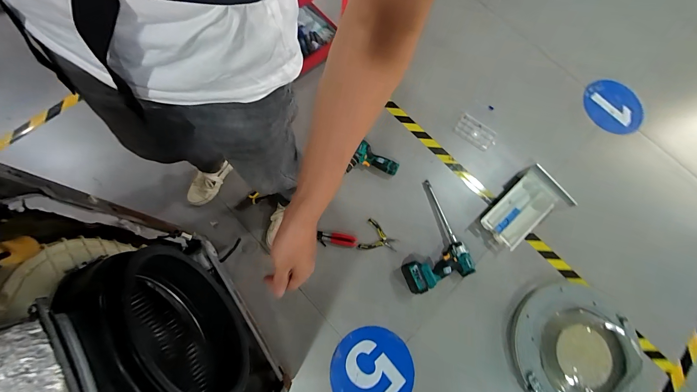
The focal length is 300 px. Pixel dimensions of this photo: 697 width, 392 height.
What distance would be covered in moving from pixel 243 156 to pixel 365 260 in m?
0.699

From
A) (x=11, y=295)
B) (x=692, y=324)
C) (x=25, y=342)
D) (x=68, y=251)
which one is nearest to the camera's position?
(x=25, y=342)

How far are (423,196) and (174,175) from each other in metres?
1.000

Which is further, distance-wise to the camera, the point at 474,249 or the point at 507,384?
the point at 474,249

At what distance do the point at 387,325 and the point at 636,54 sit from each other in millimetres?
1617

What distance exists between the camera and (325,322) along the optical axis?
1002mm

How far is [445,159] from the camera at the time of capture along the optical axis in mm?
1262

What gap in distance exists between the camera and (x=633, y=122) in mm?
1173

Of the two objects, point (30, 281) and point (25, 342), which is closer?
point (25, 342)

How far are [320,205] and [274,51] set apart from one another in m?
0.185

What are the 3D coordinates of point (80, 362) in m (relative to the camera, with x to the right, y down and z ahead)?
(-0.327, 0.203, 0.361)

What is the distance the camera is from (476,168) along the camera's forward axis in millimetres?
1241

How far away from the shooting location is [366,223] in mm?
1143

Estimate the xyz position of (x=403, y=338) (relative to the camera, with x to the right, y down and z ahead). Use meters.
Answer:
(0.180, 0.468, 0.970)

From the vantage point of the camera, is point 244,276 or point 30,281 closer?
point 30,281

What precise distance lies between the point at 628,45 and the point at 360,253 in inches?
62.03

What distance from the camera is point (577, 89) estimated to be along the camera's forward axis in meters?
1.334

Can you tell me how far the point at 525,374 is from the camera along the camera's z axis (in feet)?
2.876

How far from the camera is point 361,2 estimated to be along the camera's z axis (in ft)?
0.863

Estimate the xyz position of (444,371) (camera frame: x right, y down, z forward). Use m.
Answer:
(0.297, 0.547, 0.919)

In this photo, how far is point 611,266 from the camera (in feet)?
3.625

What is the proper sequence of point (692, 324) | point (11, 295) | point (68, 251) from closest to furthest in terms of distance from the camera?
point (11, 295) → point (68, 251) → point (692, 324)

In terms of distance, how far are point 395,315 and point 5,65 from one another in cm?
198.3
